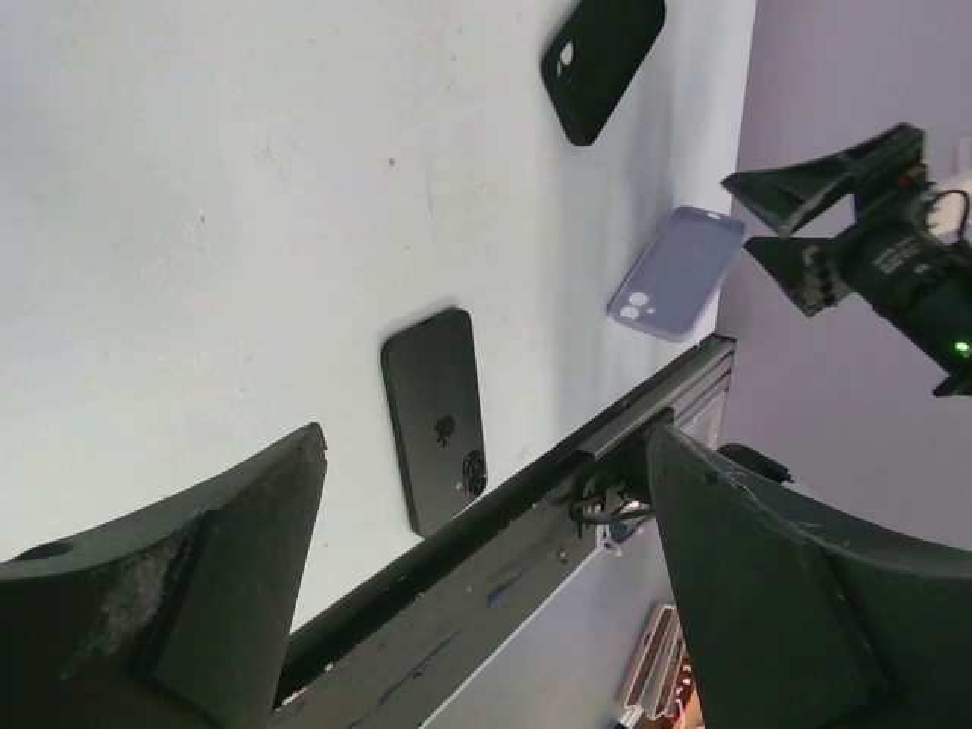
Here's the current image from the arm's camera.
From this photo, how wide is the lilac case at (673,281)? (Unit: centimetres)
7.4 cm
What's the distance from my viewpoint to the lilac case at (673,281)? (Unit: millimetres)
537 mm
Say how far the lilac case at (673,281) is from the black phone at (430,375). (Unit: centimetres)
27.8 cm
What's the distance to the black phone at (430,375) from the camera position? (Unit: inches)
14.4 in
